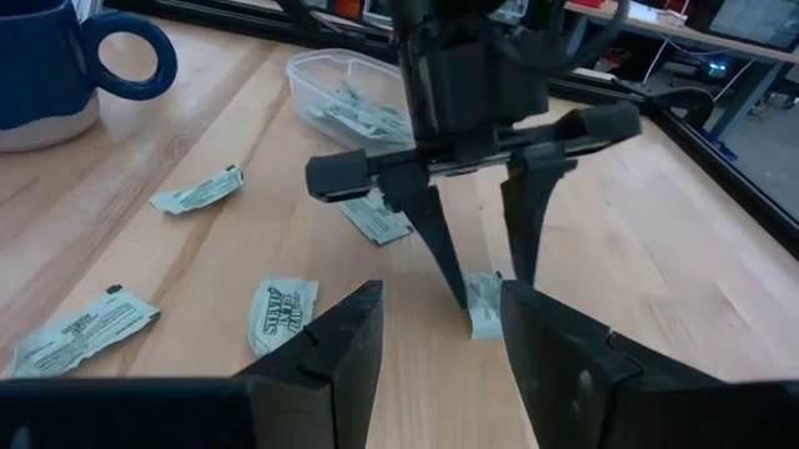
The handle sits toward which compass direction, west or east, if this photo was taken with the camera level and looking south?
east
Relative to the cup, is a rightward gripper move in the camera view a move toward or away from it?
away from
